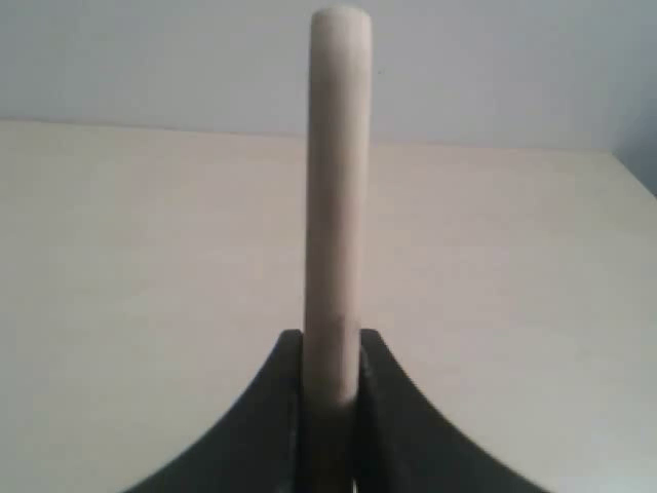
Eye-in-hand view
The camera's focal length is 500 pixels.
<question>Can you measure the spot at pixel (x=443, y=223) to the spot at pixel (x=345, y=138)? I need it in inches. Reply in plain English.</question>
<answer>Measured in 3D, the distance from the spot at pixel (x=443, y=223) to the spot at pixel (x=345, y=138) is 15.9 in.</answer>
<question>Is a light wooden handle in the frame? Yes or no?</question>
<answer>yes</answer>
